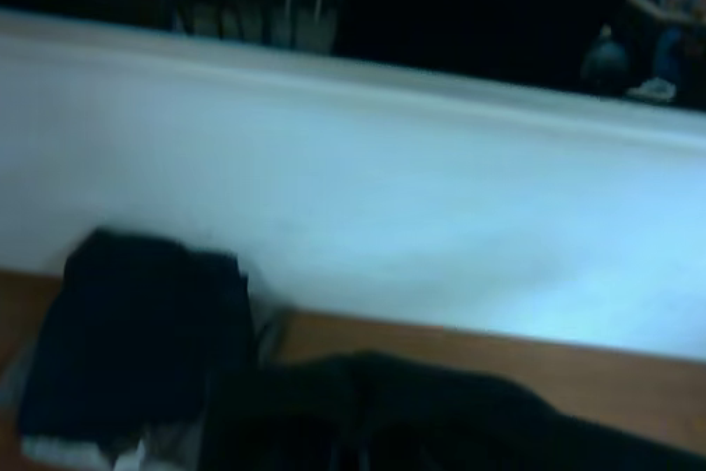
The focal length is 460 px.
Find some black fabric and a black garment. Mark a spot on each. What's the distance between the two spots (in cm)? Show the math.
Black fabric: pixel (147, 326), depth ≈ 57.5 cm
Black garment: pixel (373, 412), depth ≈ 6.9 cm
Offset across the image ≈ 28.7 cm
Depth offset = 57.5 − 6.9 = 50.6 cm
Straight-line distance = √(offset across the image² + depth offset²) = √(28.7² + 50.6²) = 58.2 cm
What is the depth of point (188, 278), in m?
0.61
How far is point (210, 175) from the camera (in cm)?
56.7
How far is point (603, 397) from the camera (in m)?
0.68
